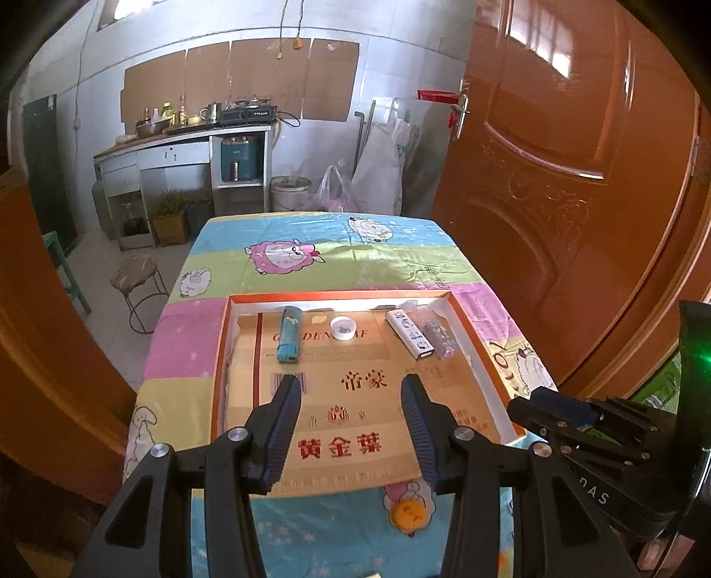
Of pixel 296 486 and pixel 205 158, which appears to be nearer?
pixel 296 486

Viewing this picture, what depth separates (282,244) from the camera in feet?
1.526

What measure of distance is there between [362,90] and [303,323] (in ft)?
6.456

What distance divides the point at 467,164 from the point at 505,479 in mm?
989

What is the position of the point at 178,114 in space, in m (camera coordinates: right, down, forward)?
(-1.227, -1.376, 1.239)

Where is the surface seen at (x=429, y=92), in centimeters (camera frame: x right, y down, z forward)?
(45.7, -131.3, 119.9)

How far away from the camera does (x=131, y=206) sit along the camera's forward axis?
1283 millimetres

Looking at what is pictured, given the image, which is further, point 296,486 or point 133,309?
point 133,309

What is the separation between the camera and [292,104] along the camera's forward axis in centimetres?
146.3

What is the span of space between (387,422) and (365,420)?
0.073 ft

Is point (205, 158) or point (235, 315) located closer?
point (235, 315)

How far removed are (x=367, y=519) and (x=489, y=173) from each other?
0.904 m

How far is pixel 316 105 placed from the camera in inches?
59.23

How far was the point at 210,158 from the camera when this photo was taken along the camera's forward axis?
122.0 centimetres

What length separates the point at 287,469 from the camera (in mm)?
207

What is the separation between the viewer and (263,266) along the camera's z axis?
1.358ft

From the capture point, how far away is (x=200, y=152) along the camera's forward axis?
3.814 feet
